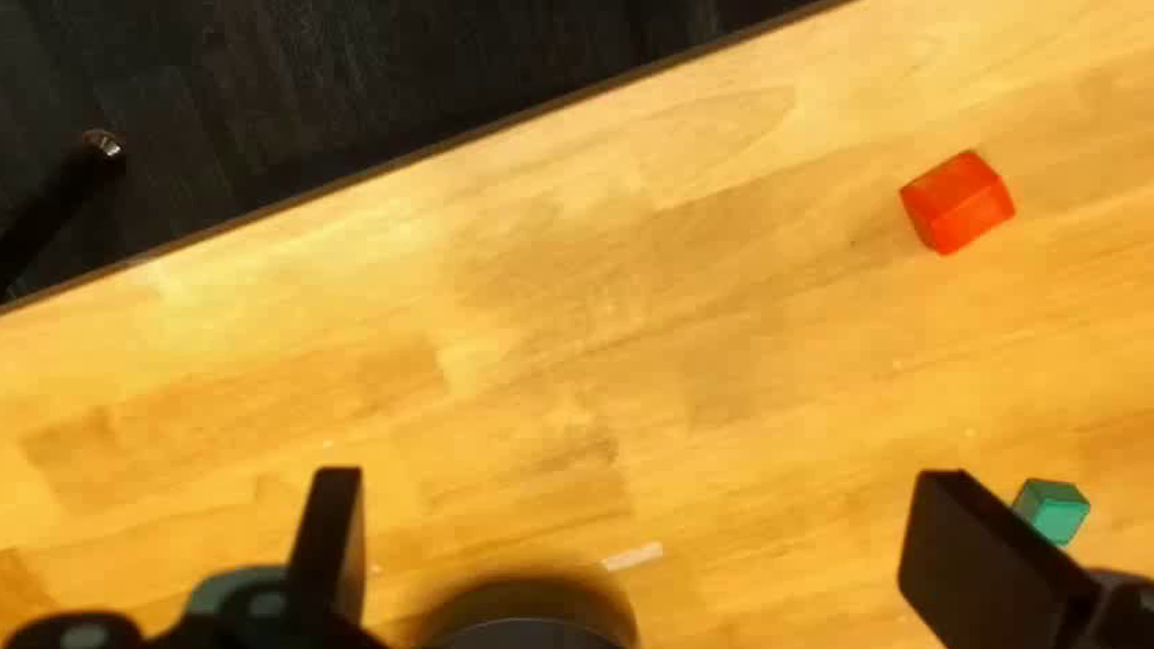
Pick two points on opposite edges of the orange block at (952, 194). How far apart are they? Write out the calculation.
Physical size ≈ 4.3 cm
Edge pixels: (937, 168), (977, 236)
Size in pixels = √((977 - 937)² + (236 - 168)²) = 79 px
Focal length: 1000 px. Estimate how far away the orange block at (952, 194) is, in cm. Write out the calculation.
Depth = focal length × physical size / size in pixels = 1000 × 4.3 / 79 = 54.4 cm
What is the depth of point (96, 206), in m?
1.38
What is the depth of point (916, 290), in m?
0.59
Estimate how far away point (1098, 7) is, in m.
0.51
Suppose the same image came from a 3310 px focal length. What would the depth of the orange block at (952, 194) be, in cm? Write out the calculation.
Depth = focal length × physical size / size in pixels = 3310 × 4.3 / 79 = 180.2 cm
